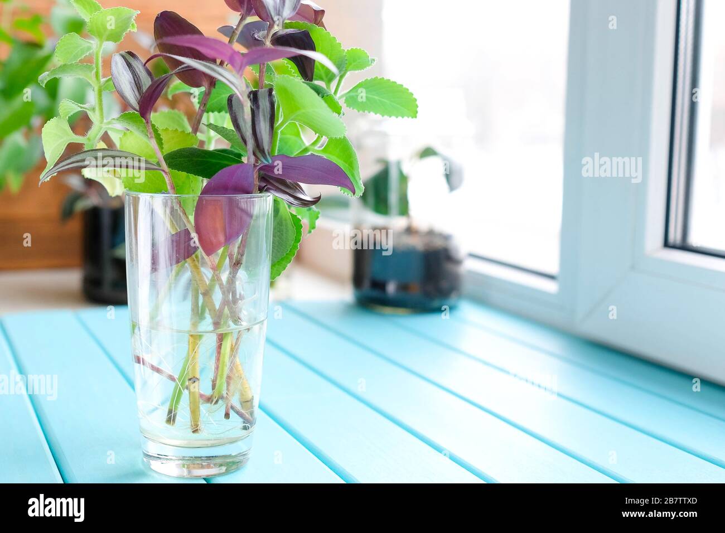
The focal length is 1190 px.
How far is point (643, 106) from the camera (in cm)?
85.9
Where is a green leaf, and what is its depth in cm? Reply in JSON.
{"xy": [284, 237], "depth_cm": 66.0}
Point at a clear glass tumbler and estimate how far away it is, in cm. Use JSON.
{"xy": [197, 328], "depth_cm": 62.7}
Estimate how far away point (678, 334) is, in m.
0.84
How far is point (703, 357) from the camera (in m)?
0.82
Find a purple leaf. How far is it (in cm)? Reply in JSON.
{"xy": [235, 56], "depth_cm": 57.9}
